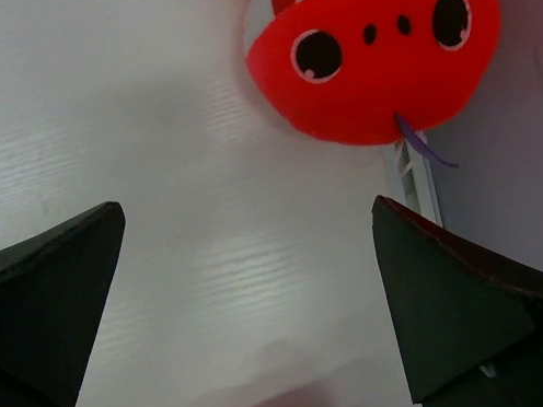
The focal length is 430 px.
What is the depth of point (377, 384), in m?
0.296
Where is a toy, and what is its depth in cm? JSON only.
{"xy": [372, 20], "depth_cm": 17.6}
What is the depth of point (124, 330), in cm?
25.9
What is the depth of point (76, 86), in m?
0.243
